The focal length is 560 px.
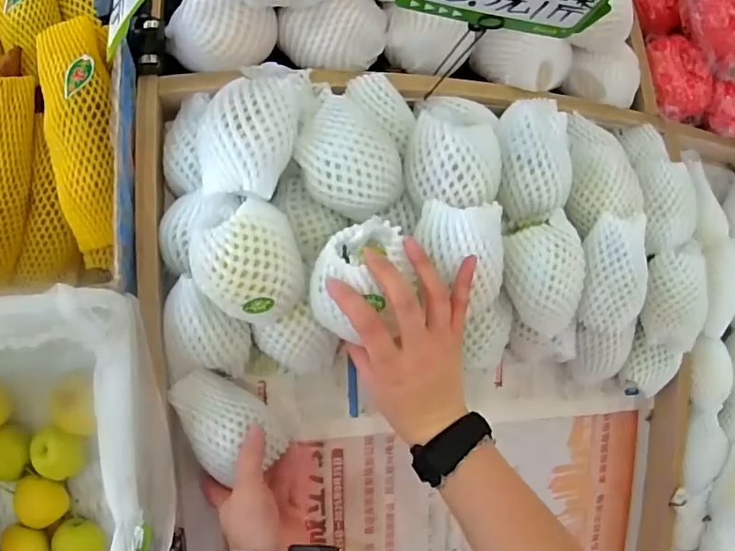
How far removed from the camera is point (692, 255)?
0.50 meters

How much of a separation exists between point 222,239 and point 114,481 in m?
0.20

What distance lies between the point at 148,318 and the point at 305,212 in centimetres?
15.3

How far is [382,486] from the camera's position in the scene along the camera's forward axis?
0.53 meters

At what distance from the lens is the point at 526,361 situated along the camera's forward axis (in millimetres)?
560

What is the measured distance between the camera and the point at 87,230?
436mm

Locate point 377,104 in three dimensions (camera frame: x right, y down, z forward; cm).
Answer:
(1.1, -15.1, 47.8)

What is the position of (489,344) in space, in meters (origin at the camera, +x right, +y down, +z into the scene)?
(0.109, 0.059, 0.491)

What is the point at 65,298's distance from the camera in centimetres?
37.3

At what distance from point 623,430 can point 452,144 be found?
406mm

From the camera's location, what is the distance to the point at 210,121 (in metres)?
0.39

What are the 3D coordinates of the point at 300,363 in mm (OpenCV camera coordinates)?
(-56, 73, 464)

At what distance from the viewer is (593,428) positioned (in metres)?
0.58

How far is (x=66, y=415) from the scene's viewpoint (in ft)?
1.59

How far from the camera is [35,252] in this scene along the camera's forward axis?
453 mm
